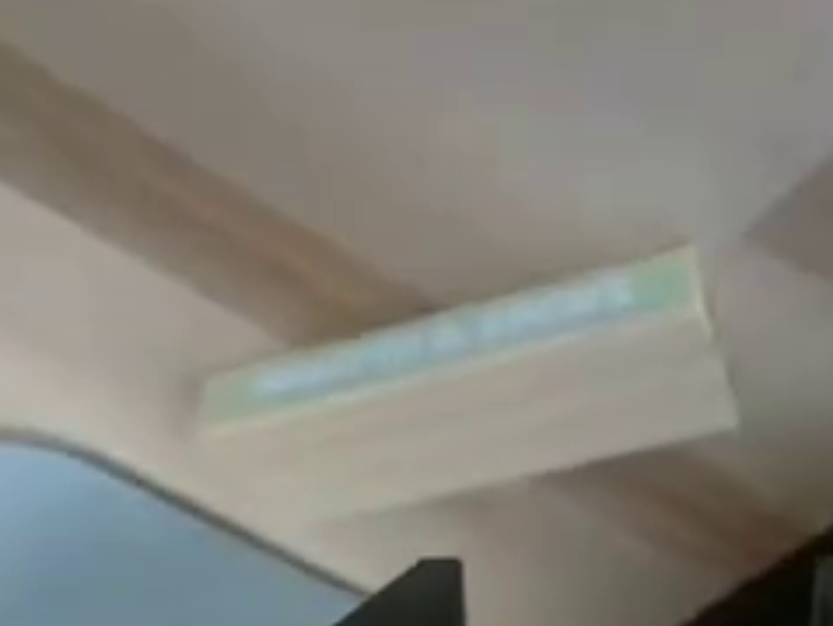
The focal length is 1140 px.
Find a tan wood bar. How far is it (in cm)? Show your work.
Pixel: (477, 386)
Edge pixels: (437, 312), (484, 484)
Span in pixels = √((484 - 437)² + (484 - 312)²) = 178 px
Real span ≈ 2.7 cm
Depth = focal length × real span / span in pixels = 1140 × 2.7 / 178 = 17.3 cm
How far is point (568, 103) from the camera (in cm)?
14.2
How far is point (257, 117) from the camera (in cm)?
14.3
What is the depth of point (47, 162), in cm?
14.8
